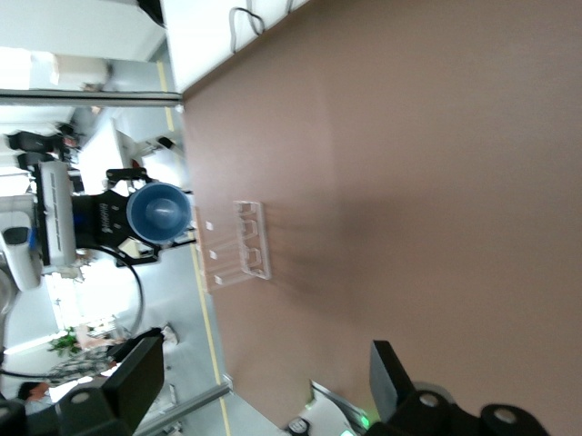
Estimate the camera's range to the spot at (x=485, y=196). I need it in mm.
The depth is 521 millimeters.
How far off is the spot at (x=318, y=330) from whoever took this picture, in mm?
Roughly 893 millimeters.
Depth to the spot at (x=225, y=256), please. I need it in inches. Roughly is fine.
Depth: 48 inches.
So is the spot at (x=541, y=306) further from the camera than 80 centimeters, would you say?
no
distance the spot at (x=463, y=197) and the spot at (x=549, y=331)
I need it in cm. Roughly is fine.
Roughly 22 centimeters.
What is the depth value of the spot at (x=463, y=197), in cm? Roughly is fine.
Approximately 55 centimeters.
